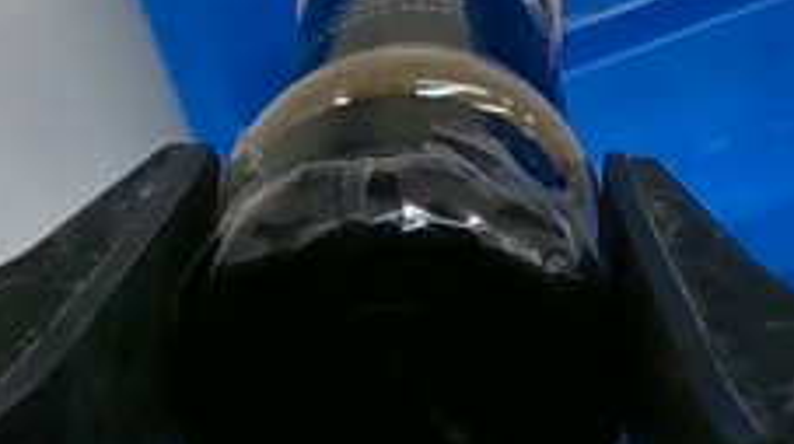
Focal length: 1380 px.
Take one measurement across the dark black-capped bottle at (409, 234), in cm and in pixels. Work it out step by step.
Physical size ≈ 3.6 cm
Endpoints: (193, 275), (592, 201)
Size in pixels = √((592 − 193)² + (275 − 201)²) = 406 px
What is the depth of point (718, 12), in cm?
33.5
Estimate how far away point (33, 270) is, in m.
0.106
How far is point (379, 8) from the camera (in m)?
0.158
